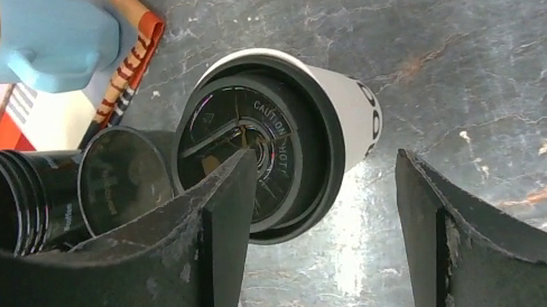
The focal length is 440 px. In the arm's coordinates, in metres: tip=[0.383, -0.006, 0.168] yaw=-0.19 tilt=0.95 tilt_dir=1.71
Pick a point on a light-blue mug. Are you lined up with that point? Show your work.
Light-blue mug: at (44, 37)
Where the gripper would land if lowered straight down: (427, 131)
Offset right in the picture: about -0.266 m
Offset up in the picture: about 0.071 m
Picture right, in the arm's axes = (cos(yaw), sin(yaw)) = (cos(-0.19), sin(-0.19)) = (0.982, -0.189)
Picture up, in the arm's axes = (-sin(yaw), cos(yaw)) = (0.189, 0.982)
Move = offset right * picture right + offset up * picture up = -0.266 * (0.982, -0.189) + 0.071 * (0.189, 0.982) = (-0.248, 0.120) m
Goal = tip + move = (0.383, -0.006) + (-0.248, 0.120) = (0.135, 0.114) m
Length of the move = sqrt((-0.248)^2 + 0.120^2) = 0.276 m
Lined up (within 0.02 m)? 0.276 >= 0.02, so no
